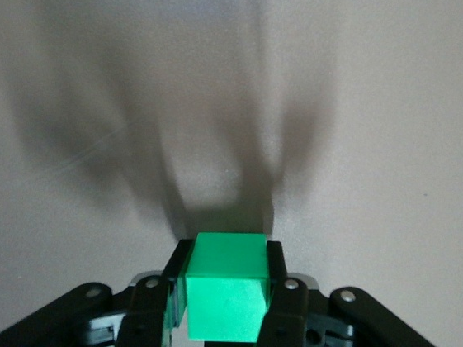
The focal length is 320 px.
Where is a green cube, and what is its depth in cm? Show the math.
Position in the image: (228, 273)
Endpoints: (186, 287), (268, 287)
Size in the image = 268 − 186 = 82 px
Real size ≈ 3.2 cm
Depth = focal length × real size / size in the image = 320 × 3.2 / 82 = 12.5 cm
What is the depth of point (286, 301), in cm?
10.5
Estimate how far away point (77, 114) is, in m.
0.14
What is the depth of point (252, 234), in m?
0.16
